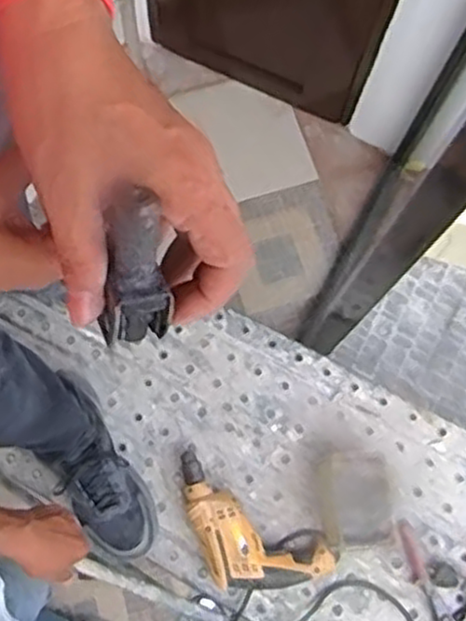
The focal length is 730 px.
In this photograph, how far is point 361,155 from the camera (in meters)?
2.349

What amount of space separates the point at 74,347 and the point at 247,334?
29.9cm

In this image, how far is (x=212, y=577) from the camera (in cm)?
113.7

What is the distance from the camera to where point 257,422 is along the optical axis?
48.27 inches

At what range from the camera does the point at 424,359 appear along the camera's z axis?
2.212 m

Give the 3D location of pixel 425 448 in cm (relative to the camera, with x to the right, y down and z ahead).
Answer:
(30.7, 22.0, 123.8)

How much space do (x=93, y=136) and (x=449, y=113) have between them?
1645 mm

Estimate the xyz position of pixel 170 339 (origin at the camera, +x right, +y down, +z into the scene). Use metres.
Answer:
(-0.109, 0.049, 1.264)

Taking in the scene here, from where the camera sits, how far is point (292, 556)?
1138 millimetres

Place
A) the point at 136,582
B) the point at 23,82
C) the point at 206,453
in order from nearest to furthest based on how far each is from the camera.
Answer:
1. the point at 23,82
2. the point at 136,582
3. the point at 206,453

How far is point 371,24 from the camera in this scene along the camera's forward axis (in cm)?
183.0

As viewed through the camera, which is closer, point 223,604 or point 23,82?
point 23,82

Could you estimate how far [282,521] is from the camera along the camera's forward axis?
45.66 inches

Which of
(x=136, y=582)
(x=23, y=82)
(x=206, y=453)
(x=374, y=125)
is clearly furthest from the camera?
(x=374, y=125)

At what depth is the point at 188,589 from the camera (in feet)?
3.827

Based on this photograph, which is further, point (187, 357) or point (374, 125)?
point (374, 125)

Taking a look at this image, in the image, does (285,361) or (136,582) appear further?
(285,361)

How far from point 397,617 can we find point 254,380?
0.407 meters

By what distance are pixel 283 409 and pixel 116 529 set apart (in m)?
0.327

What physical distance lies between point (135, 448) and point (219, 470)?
0.457 ft

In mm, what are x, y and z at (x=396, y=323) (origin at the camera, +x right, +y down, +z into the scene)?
(478, 35, 2228)

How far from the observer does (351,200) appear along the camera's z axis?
233.9cm

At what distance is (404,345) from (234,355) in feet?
3.549
